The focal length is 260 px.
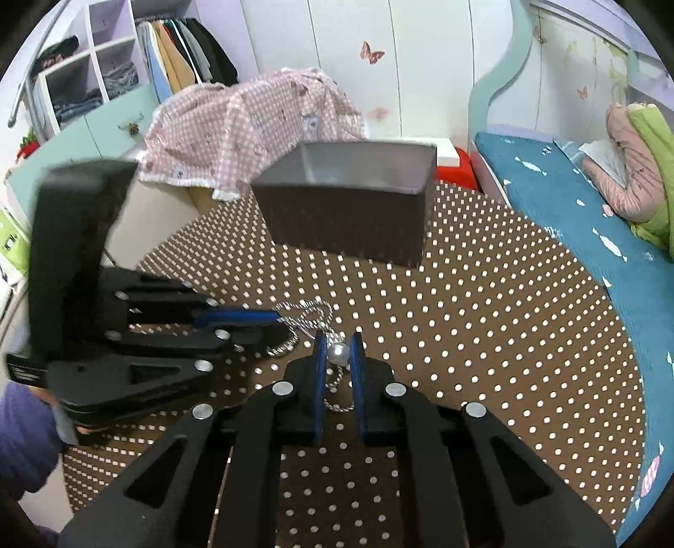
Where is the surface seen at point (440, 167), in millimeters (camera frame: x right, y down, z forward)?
(470, -487, 1041)

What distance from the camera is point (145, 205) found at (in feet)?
2.47

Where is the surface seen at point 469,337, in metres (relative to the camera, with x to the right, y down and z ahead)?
(0.087, 0.041, 0.151)

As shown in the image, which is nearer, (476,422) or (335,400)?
(476,422)

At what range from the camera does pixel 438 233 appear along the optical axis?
8.74 inches

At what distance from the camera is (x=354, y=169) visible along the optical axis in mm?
185

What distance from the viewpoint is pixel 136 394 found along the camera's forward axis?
0.08 metres

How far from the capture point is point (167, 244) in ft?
0.98

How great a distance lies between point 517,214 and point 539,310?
0.12 metres

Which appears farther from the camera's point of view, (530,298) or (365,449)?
(530,298)

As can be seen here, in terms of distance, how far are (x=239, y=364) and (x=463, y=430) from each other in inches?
5.91

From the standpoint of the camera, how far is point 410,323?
0.549ft

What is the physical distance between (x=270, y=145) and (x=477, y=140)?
102.5cm

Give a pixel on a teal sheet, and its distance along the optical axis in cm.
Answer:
(547,202), 65.1 cm

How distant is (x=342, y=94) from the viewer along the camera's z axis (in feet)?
3.17

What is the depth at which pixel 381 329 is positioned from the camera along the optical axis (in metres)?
0.17

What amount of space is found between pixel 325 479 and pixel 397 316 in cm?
11.5

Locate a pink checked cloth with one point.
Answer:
(252, 126)

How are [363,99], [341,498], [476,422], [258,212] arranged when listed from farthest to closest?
[363,99], [258,212], [341,498], [476,422]
